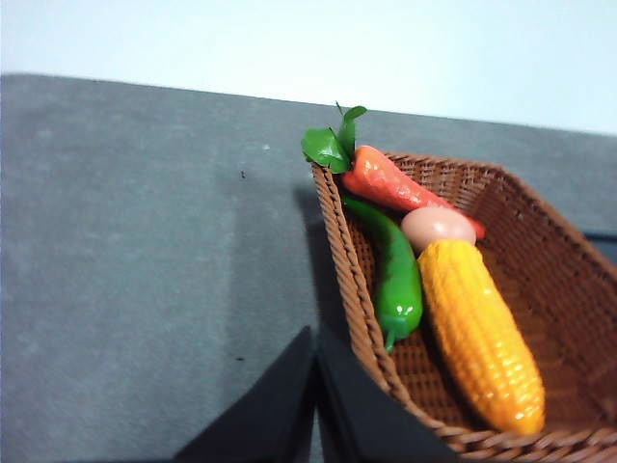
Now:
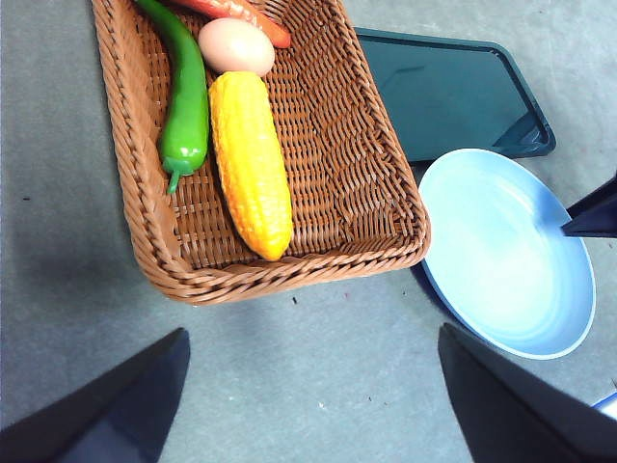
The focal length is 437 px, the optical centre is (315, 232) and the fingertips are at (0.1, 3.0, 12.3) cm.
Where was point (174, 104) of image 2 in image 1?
[385, 270]
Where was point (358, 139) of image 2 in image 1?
[596, 308]
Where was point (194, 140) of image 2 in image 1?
[409, 298]
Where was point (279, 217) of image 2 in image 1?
[526, 380]
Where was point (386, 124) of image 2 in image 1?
out of view
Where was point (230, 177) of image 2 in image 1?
[456, 334]
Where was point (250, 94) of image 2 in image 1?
[465, 254]
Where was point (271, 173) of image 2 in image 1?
[506, 328]
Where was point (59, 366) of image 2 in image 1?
out of view
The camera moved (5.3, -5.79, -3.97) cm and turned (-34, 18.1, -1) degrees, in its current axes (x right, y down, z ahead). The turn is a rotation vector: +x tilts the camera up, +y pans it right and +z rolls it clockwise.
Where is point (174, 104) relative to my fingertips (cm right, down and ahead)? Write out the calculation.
Match in image 1: (385, 270)
Lens distortion: small
With the camera's turn undone = (385, 270) rotated by (34, -18.1, 1) degrees = (243, -13)
Parallax in y = -13 − 104 = -117 px
Pixels from centre = -13 − 232 = -245 px
Depth = (focal length × move down − pixels from centre × move ahead) / parallax = (437 × (-5.79) − (-245) × (-3.97)) / (-117) = (-2530.23 − 972.65) / (-117) = -3502.88 / (-117) = 29.9 cm
Right of the camera = (x − centre x) × depth / focal length = (174 − 315) × 29.9 / 437 = -9.6 cm
Down from the camera = (y − centre y) × depth / focal length = (104 − 232) × 29.9 / 437 = -8.8 cm
Offset = (right, down, depth) − fingertips = (-9.6, -8.8, 29.9) − (0.1, 3.0, 12.3) = (-9.7, -11.8, 17.6) cm
Is that point where the fingertips would close? no
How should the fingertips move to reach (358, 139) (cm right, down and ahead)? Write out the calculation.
Match in image 1: (596, 308)
Lens distortion: small
With the camera's turn undone = (596, 308) rotated by (34, -18.1, 1) degrees = (440, 46)
Parallax in y = 46 − 139 = -93 px
Pixels from centre = 46 − 232 = -186 px
Depth = (focal length × move down − pixels from centre × move ahead) / parallax = (437 × (-5.79) − (-186) × (-3.97)) / (-93) = (-2530.23 − 738.42) / (-93) = -3268.65 / (-93) = 35.1 cm
Right of the camera = (x − centre x) × depth / focal length = (358 − 315) × 35.1 / 437 = 3.5 cm
Down from the camera = (y − centre y) × depth / focal length = (139 − 232) × 35.1 / 437 = -7.5 cm
Offset = (right, down, depth) − fingertips = (3.5, -7.5, 35.1) − (0.1, 3.0, 12.3) = (3.4, -10.5, 22.8) cm
Is that point where the fingertips would close? no
